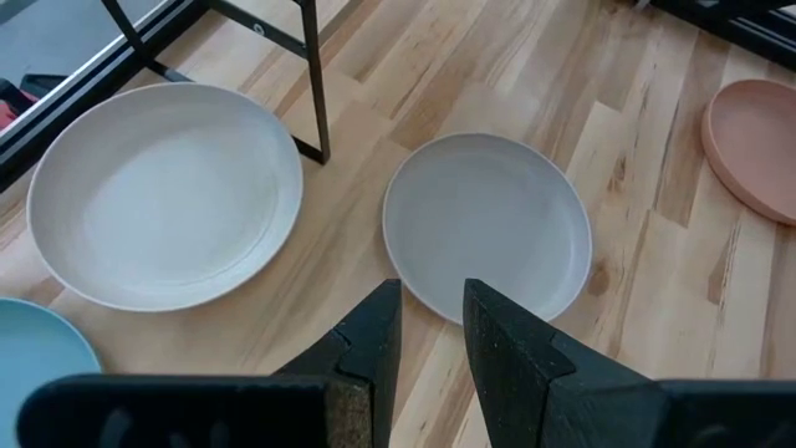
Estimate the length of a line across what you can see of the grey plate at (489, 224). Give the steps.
Actual size ≈ 18.8 cm
Edge pixels: (383, 232), (590, 223)
Size in the image = √((590 − 383)² + (232 − 223)²) = 207 px
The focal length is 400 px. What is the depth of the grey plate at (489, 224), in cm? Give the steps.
Distance = focal length × actual size ÷ size in the image = 400 × 18.8 ÷ 207 = 36.3 cm
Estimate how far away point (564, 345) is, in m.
0.069
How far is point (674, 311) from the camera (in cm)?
36.5
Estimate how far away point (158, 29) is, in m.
0.385
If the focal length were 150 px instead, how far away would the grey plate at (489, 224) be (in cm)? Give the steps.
Distance = focal length × actual size ÷ size in the image = 150 × 18.8 ÷ 207 = 13.6 cm
